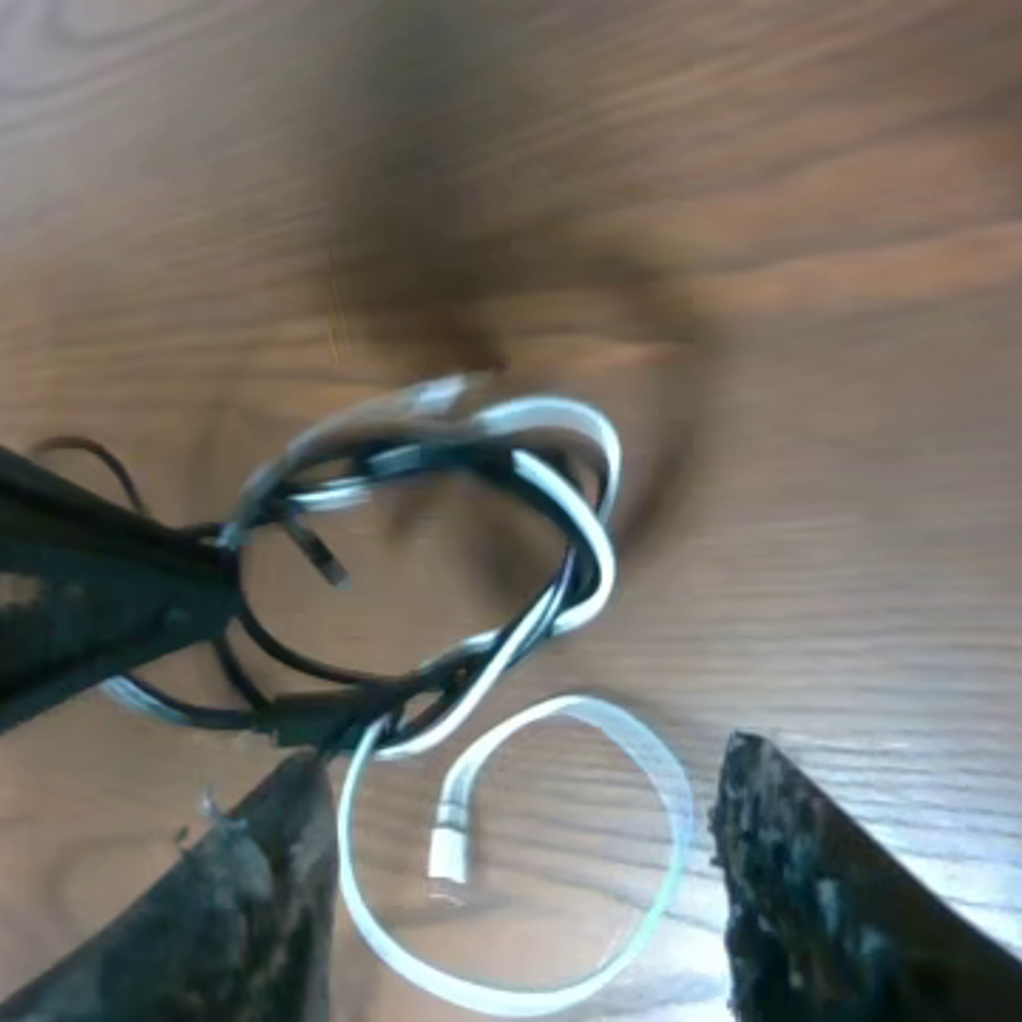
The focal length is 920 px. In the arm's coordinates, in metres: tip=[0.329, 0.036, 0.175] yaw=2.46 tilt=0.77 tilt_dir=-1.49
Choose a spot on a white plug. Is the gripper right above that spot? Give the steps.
White plug: at (452, 847)
Going straight down, the gripper lands at: (890, 693)
Offset right in the picture ~ -0.152 m
Offset up in the picture ~ -0.064 m
Picture right, in the arm's axes = (cos(yaw), sin(yaw)) = (cos(2.46), sin(2.46)) = (-0.777, 0.630)
Picture up, in the arm's axes = (-sin(yaw), cos(yaw)) = (-0.630, -0.777)
Move = offset right * picture right + offset up * picture up = -0.152 * (-0.777, 0.630) + (-0.064) * (-0.630, -0.777) = (0.158, -0.046) m
Target = tip + move = (0.329, 0.036) + (0.158, -0.046) = (0.487, -0.010) m
Length of the move = sqrt(0.158**2 + (-0.046)**2) = 0.165 m
Lined up (within 0.02 m)? 0.165 >= 0.02, so no
